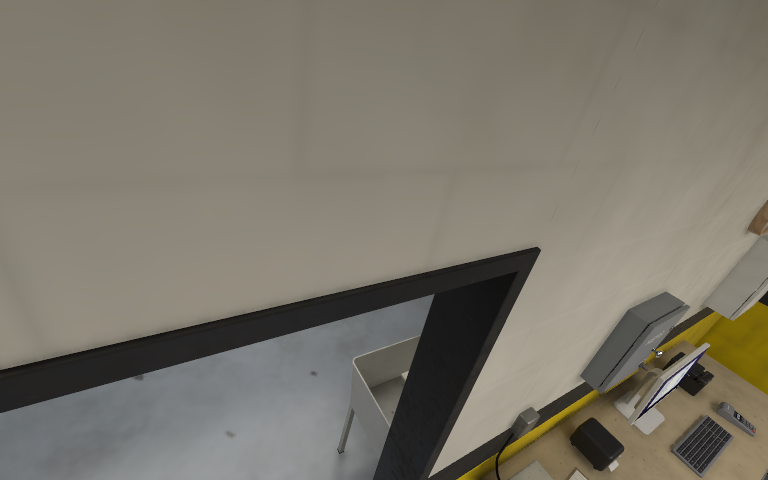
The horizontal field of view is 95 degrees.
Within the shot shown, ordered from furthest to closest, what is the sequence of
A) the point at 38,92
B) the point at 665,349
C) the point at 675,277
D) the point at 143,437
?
1. the point at 665,349
2. the point at 143,437
3. the point at 675,277
4. the point at 38,92

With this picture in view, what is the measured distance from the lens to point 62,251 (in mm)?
257

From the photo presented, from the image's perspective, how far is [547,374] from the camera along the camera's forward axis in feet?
3.755

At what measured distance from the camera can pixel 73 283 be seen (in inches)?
10.73

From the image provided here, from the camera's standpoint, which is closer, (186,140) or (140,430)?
(186,140)

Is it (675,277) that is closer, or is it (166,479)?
(675,277)

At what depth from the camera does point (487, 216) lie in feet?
1.650

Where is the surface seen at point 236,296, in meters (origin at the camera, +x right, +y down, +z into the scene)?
(-0.149, 0.057, 0.357)

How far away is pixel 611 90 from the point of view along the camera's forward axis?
0.491m

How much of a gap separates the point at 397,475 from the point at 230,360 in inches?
78.98

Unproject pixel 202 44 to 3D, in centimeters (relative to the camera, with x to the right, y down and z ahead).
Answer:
(-12.0, -13.0, 23.4)

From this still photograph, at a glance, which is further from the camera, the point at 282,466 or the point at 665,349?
the point at 665,349

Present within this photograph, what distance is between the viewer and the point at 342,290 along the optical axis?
0.432 m

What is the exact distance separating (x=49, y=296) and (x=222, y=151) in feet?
0.561

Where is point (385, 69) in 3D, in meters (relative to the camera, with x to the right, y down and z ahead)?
(0.001, -0.149, 0.308)

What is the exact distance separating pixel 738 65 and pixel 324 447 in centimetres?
256.8

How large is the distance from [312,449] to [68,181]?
2.477m

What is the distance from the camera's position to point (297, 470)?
84.78 inches

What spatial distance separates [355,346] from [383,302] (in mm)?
2719

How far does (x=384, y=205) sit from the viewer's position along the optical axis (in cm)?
39.2

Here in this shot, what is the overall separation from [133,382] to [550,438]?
2628 mm

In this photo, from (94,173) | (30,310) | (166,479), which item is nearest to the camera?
(94,173)

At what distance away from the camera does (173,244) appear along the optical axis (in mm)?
296
